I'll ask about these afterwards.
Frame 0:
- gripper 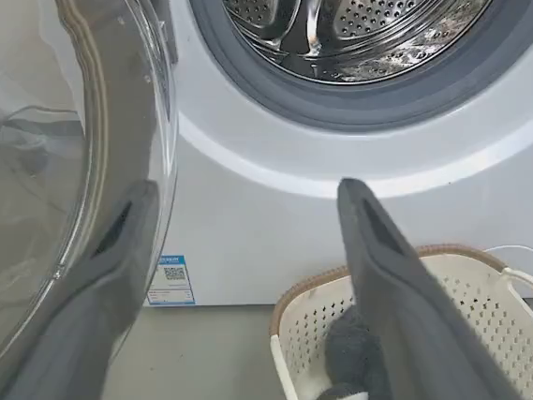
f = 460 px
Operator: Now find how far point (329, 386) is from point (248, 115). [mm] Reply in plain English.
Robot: The vector from point (248, 115) to point (329, 386) has a length of 333 mm.
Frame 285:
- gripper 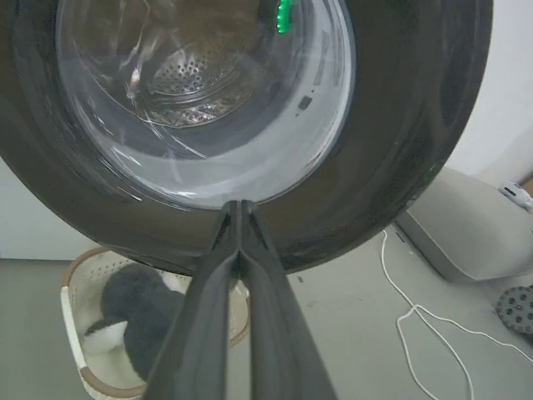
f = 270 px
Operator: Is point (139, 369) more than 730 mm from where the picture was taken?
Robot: No
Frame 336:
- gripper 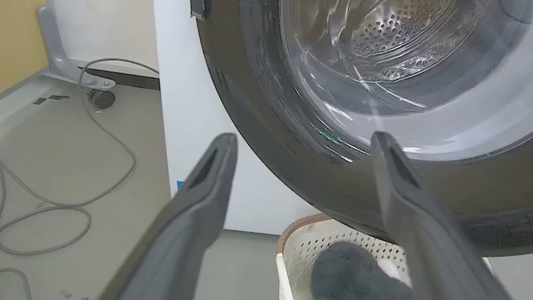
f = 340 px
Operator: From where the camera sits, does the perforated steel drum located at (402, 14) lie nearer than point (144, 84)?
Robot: Yes
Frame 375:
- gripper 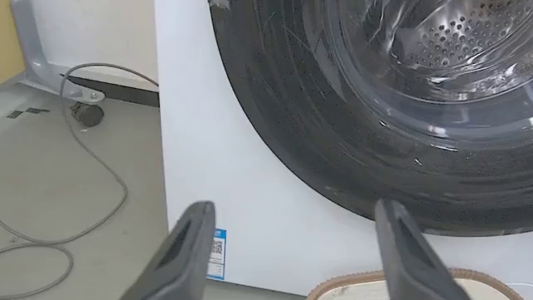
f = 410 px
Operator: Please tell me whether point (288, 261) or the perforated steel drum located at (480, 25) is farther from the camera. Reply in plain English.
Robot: In terms of distance to the camera, between point (288, 261) and the perforated steel drum located at (480, 25) the larger belongs to point (288, 261).
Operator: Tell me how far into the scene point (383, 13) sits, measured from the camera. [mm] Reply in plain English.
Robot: Point (383, 13) is at a depth of 404 mm.
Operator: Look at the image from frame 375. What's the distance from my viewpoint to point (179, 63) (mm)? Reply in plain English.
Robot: The distance from the camera to point (179, 63) is 421 mm.
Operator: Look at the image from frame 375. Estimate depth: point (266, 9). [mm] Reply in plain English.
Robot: Looking through the camera, point (266, 9) is about 353 mm away.
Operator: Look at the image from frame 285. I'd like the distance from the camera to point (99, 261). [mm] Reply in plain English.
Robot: Point (99, 261) lies at roughly 431 mm from the camera.
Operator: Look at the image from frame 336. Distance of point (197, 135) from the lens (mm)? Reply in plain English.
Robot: Point (197, 135) has a depth from the camera of 531 mm.
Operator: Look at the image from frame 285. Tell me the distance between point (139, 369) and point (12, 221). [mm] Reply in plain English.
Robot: The segment joining point (139, 369) and point (12, 221) has a length of 316 mm.
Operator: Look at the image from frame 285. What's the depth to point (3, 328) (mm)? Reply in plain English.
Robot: Seen from the camera, point (3, 328) lies at a depth of 410 mm.
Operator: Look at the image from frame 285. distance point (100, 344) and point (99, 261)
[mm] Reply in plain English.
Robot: Point (99, 261) lies at a distance from point (100, 344) of about 139 mm.
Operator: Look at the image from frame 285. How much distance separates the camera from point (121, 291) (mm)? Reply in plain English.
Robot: From where the picture was taken, point (121, 291) is about 474 mm away.
